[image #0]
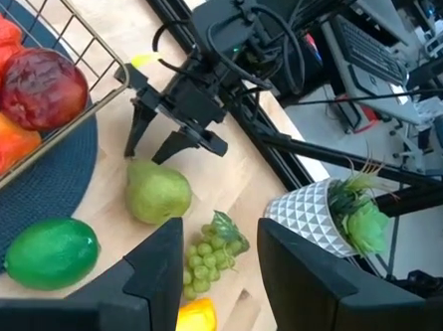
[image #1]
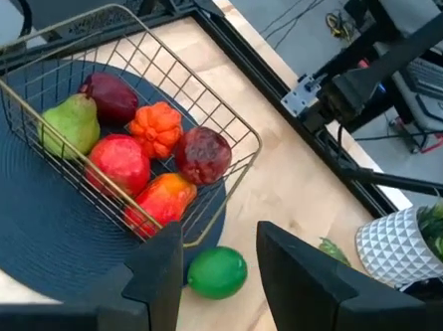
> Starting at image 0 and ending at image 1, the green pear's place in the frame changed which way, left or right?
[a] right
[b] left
b
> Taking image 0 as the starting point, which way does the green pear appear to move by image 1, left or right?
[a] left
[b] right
a
